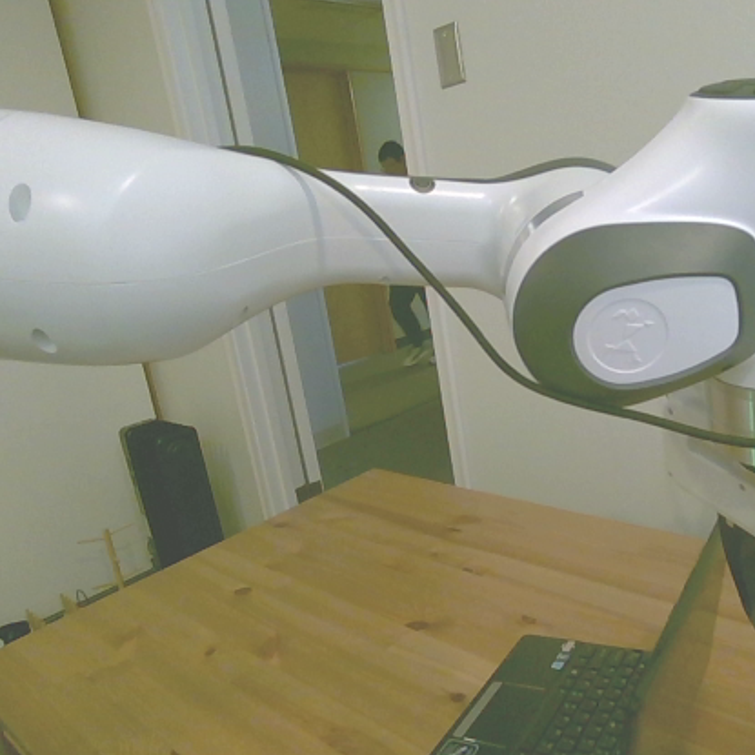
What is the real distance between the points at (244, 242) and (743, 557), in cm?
34.7
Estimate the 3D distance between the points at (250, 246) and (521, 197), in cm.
14.1
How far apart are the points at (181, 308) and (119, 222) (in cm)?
4.3
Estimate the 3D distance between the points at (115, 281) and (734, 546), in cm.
37.9
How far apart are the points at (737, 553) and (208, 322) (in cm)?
34.4
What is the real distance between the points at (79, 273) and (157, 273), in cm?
2.8
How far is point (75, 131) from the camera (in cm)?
28.1
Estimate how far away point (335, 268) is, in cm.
39.1
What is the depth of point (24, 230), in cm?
26.4
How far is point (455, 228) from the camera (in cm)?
39.8
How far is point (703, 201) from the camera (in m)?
0.289
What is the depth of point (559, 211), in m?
0.305
